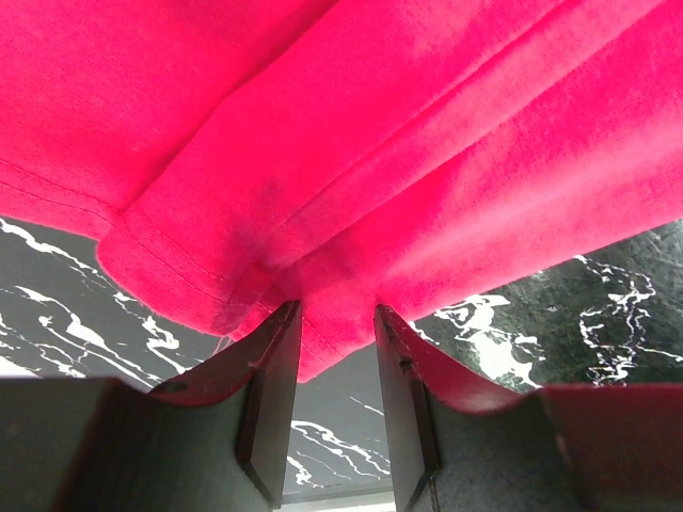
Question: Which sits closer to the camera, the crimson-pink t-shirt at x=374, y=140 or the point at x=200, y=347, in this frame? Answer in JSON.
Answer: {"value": "crimson-pink t-shirt at x=374, y=140"}

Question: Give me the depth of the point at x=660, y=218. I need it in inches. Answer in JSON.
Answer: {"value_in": 4.5}

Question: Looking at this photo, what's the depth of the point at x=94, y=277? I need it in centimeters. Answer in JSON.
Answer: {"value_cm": 17.3}

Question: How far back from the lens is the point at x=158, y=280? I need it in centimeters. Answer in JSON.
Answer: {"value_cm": 12.7}

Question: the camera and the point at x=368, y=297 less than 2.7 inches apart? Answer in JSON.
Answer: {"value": false}

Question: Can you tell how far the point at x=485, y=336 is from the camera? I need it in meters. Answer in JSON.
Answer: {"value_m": 0.163}

